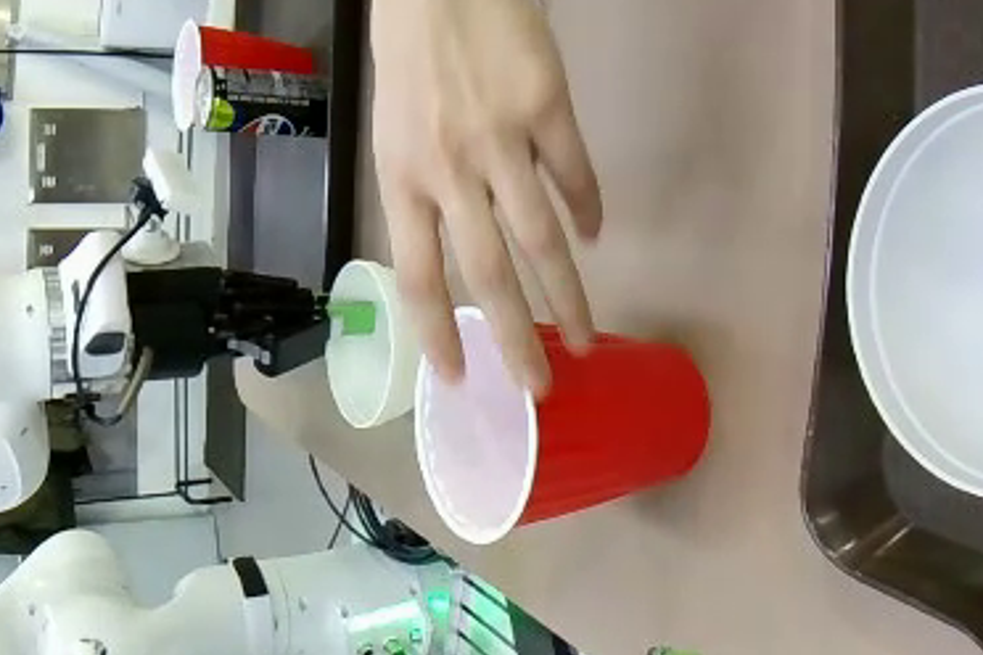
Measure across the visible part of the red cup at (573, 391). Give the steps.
Actual size ≈ 12.8 cm
Opposite edges: (418, 446), (685, 353)
Size in the image = √((685 − 418)² + (446 − 353)²) = 283 px
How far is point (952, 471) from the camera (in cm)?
23.9
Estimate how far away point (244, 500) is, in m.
4.064
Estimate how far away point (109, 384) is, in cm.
59.1
